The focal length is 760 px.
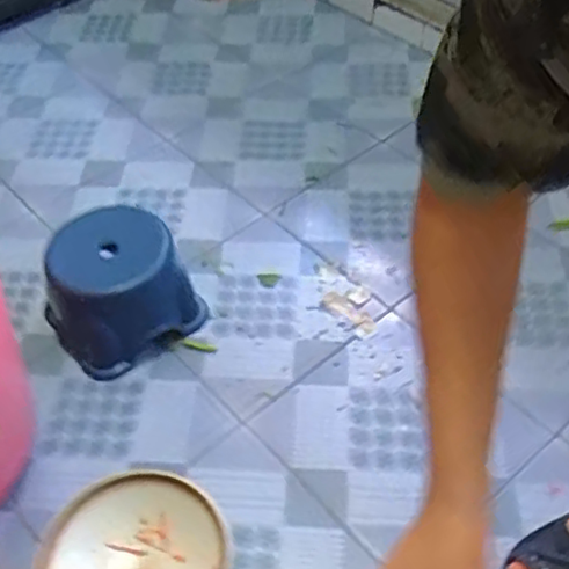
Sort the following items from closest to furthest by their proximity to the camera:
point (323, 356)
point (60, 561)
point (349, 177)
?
point (60, 561) < point (323, 356) < point (349, 177)

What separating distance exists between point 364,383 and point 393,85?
747 millimetres

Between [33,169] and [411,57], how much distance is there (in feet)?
2.702

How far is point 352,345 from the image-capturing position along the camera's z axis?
112.9 centimetres

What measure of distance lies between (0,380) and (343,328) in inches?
19.51

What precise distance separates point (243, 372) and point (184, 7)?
1.099 metres

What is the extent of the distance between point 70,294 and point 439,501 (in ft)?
2.166

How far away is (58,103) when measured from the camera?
156.6 cm

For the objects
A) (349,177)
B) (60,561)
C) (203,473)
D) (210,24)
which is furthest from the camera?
(210,24)

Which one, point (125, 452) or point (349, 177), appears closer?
point (125, 452)

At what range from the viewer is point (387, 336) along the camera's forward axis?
3.723 feet

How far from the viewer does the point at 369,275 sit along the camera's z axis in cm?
121.5

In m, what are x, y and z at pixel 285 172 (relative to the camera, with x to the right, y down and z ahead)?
(0.002, -0.209, 1.408)

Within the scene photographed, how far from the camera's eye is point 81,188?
1.372 m

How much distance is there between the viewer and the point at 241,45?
1697mm

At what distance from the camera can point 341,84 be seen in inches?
62.40

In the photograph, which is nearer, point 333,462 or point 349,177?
point 333,462

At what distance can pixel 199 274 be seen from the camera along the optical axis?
4.060 feet

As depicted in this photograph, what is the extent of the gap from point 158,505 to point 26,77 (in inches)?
42.38

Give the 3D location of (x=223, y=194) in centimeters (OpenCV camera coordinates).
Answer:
(-11.0, -16.2, 135.7)

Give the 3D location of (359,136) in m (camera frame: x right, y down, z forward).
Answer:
(0.146, -0.288, 1.470)

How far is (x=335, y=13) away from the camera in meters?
1.724

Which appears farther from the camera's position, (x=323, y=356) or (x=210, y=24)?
(x=210, y=24)
